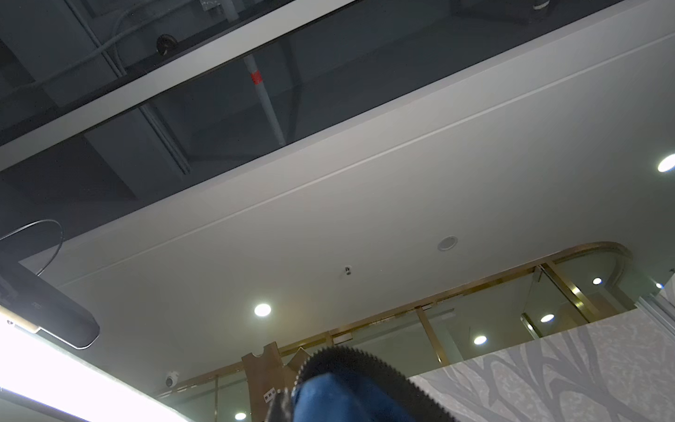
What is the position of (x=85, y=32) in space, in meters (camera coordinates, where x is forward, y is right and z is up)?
(1.347, -1.173, 0.783)

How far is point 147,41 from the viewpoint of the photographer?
1487 mm

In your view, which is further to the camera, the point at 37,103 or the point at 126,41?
the point at 37,103

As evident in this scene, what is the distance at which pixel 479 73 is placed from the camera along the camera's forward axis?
5.238ft

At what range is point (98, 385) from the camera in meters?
0.44

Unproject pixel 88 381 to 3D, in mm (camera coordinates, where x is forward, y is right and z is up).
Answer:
(428, -387, -248)

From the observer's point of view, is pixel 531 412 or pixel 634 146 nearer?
pixel 531 412

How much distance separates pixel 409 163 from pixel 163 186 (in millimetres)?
1391

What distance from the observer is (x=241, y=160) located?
1.71m

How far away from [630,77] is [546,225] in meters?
0.97

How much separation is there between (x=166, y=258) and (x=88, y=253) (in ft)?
1.38

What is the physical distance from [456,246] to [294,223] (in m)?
1.24

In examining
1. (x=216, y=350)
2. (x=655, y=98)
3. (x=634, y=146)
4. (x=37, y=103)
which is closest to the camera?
(x=37, y=103)

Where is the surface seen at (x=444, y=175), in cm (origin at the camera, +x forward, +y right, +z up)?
(192.8, 59.6, 18.5)

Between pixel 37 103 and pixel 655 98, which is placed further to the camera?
pixel 655 98

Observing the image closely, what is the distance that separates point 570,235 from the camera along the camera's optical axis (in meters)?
2.64

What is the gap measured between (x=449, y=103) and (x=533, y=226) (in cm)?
131.3

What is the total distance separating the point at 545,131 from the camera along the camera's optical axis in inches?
75.94

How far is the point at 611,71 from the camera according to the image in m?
1.79

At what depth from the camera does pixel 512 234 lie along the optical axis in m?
2.46

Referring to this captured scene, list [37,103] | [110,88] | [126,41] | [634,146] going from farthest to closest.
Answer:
[634,146], [37,103], [126,41], [110,88]

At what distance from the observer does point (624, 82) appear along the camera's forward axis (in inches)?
73.00

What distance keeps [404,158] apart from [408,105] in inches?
10.89
